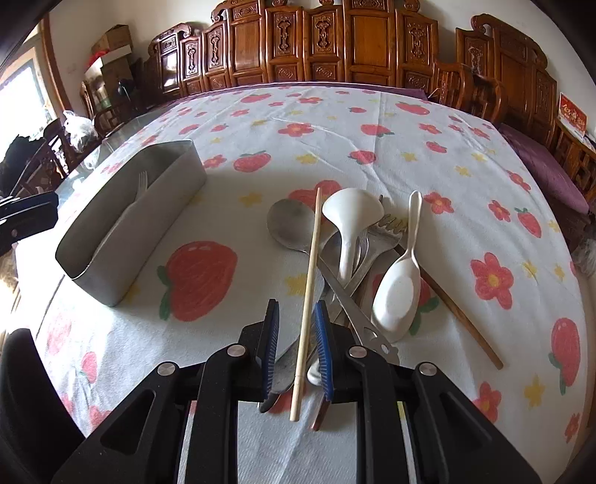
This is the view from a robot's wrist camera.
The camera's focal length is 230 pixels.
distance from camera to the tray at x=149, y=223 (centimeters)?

19.3

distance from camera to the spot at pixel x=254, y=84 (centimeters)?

107.5

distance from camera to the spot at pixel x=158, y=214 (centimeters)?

20.1

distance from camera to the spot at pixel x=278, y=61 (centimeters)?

95.3

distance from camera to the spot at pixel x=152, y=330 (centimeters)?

15.4

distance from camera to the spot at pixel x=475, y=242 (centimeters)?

17.2

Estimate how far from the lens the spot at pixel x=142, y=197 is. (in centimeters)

17.5

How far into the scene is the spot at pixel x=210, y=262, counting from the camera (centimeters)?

18.9

